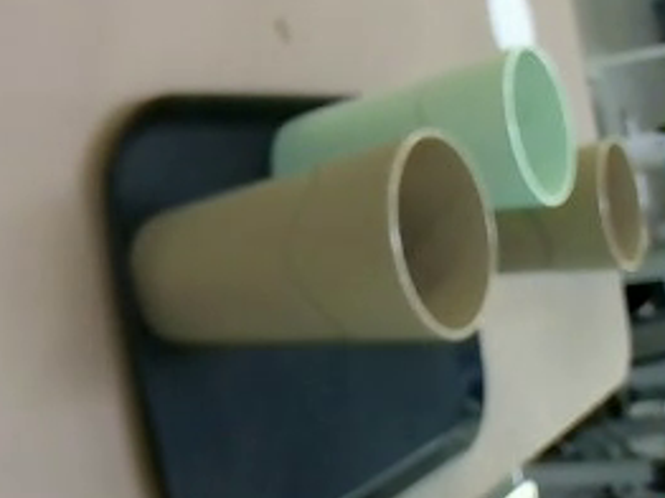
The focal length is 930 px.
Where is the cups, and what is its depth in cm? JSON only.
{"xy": [328, 268], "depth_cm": 36.2}
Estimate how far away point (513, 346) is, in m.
0.799
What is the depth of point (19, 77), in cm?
38.5
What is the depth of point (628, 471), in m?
2.509
